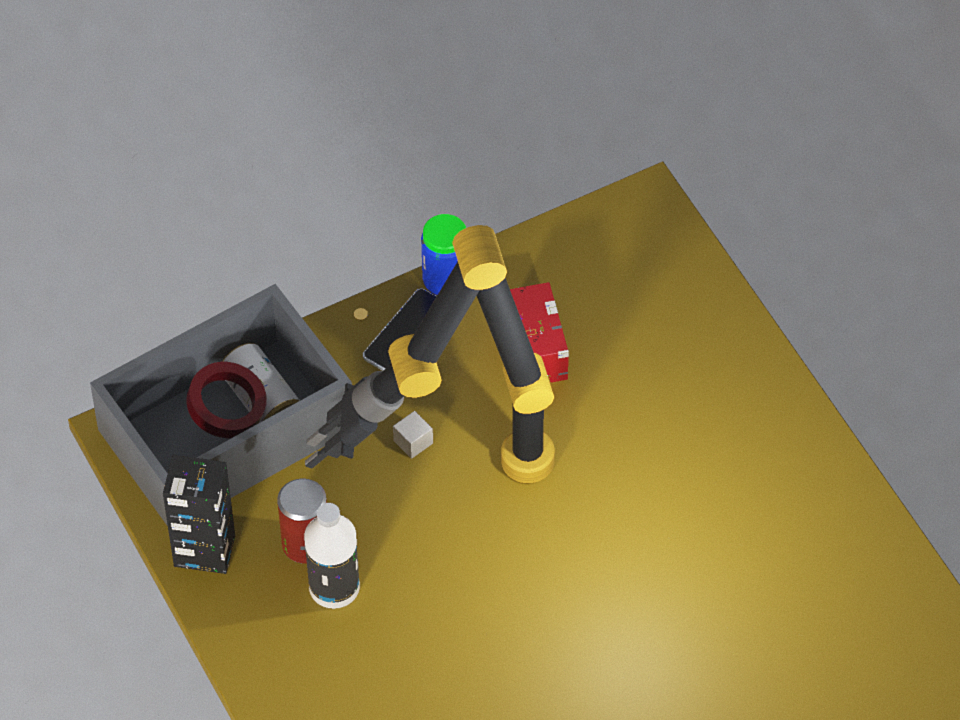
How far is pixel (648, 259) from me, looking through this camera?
~5.25 meters
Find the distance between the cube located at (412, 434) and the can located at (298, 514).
~0.25 meters
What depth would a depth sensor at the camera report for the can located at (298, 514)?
~4.87 meters
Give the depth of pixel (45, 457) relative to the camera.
~5.96 meters
